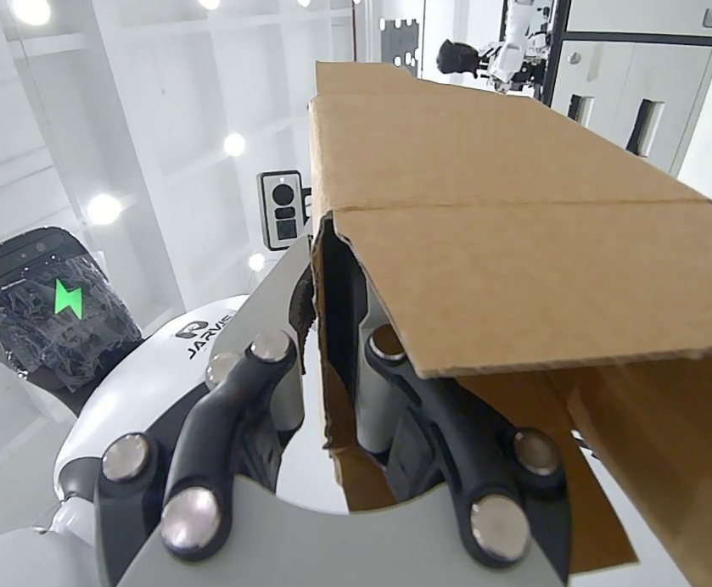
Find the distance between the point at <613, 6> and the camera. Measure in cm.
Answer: Roughly 68.5 centimetres.
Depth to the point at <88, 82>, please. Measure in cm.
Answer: Roughly 325.6 centimetres.
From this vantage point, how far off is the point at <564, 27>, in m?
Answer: Roughly 0.731 metres.
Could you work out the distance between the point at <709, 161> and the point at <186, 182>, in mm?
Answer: Roughly 4881 millimetres.
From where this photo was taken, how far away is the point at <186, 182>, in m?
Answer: Roughly 4.569 metres.
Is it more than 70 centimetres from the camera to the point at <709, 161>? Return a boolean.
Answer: False
